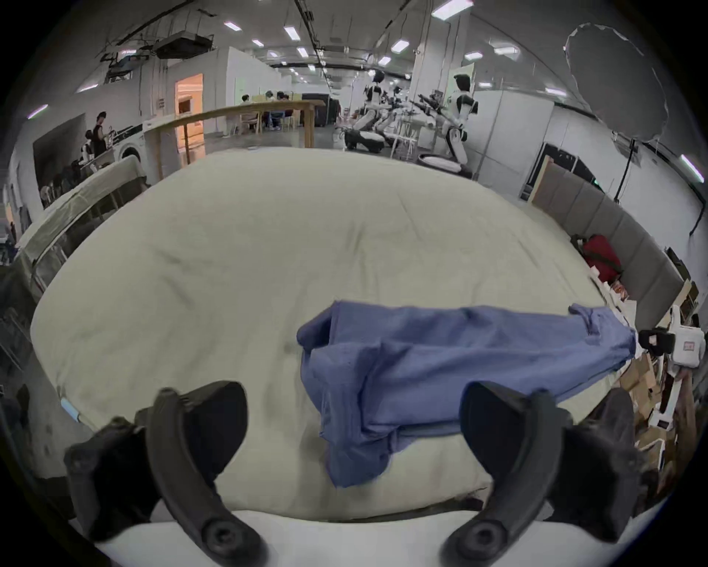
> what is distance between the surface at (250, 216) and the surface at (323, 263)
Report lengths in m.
0.187 m
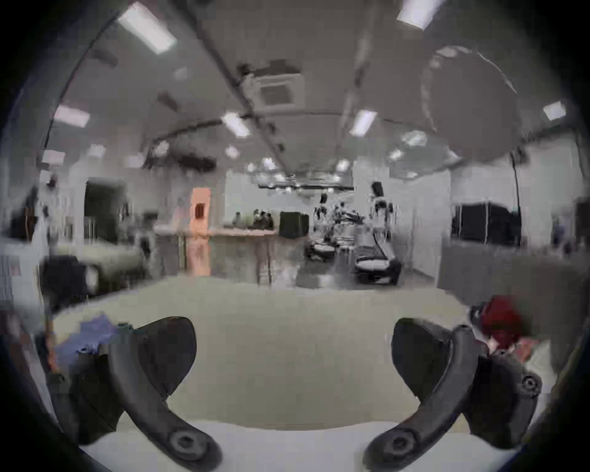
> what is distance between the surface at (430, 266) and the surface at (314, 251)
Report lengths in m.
2.385 m
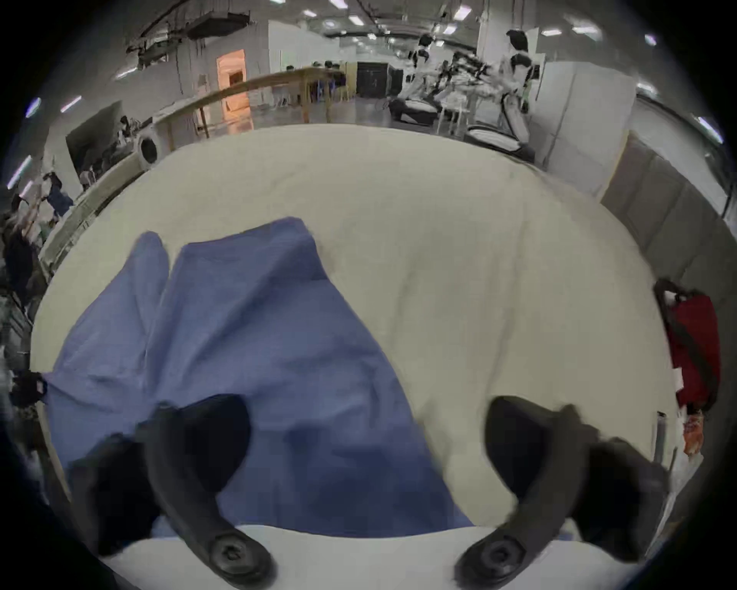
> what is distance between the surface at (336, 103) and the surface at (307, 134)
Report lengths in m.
5.583 m
